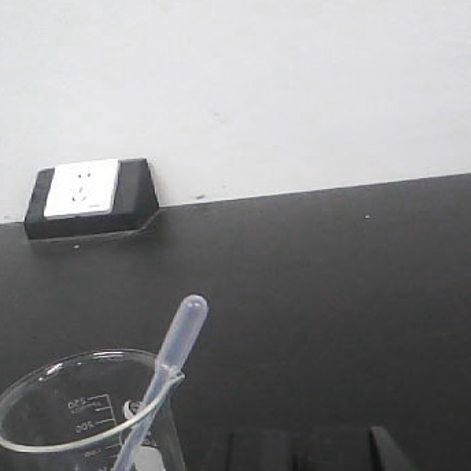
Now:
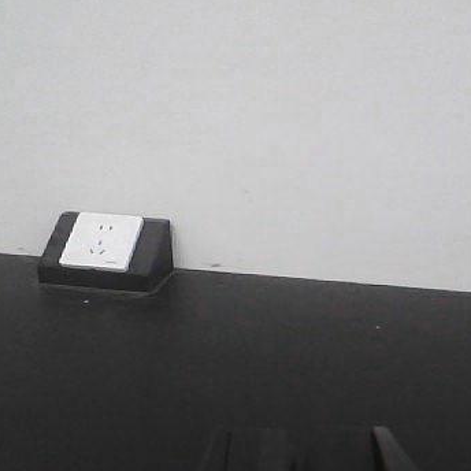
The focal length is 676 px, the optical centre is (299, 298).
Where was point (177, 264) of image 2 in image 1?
[161, 203]
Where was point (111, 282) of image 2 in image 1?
[98, 226]
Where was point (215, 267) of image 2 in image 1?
[200, 199]
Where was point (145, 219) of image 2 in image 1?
[122, 161]
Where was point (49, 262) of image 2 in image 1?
[34, 218]
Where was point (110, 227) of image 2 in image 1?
[88, 174]
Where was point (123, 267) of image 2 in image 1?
[108, 208]
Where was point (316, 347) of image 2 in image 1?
[309, 242]
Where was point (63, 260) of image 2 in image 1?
[47, 213]
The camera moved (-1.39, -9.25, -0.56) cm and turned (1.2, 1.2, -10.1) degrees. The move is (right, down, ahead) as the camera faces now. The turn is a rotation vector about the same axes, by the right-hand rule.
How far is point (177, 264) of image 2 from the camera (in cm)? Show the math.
In image 1: (161, 203)
Lens distortion: small
Without the rotation = (161, 203) rotated by (-1.2, -1.2, 10.1) degrees = (164, 193)
Parallax in y = 193 − 264 = -71 px
Pixels from centre = 193 − 298 = -105 px
Depth = (focal length × move down − pixels from centre × move ahead) ÷ parallax = (676 × (-9.25) − (-105) × (-0.56)) ÷ (-71) = (-6253 − 58.8) ÷ (-71) = -6311.8 ÷ (-71) = 88.9 cm
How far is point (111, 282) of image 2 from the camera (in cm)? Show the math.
In image 1: (98, 226)
Lens distortion: small
Without the rotation = (98, 226) rotated by (-1.2, -1.2, 10.1) degrees = (98, 204)
Parallax in y = 204 − 282 = -78 px
Pixels from centre = 204 − 298 = -94 px
Depth = (focal length × move down − pixels from centre × move ahead) ÷ parallax = (676 × (-9.25) − (-94) × (-0.56)) ÷ (-78) = (-6253 − 52.64) ÷ (-78) = -6305.64 ÷ (-78) = 80.8 cm
